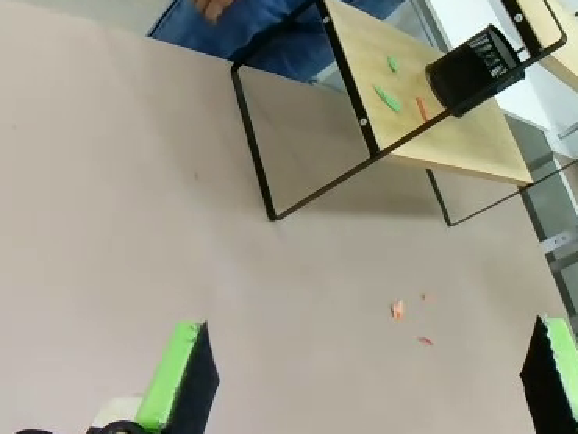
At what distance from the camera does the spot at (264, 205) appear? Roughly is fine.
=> The spot at (264, 205) sits about 0.63m away.
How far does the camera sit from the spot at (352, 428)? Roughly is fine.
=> 0.57m.
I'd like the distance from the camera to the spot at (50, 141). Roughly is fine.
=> It's about 0.47m away.
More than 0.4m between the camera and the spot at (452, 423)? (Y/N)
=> Y
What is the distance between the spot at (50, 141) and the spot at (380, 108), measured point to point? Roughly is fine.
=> Close to 0.32m.
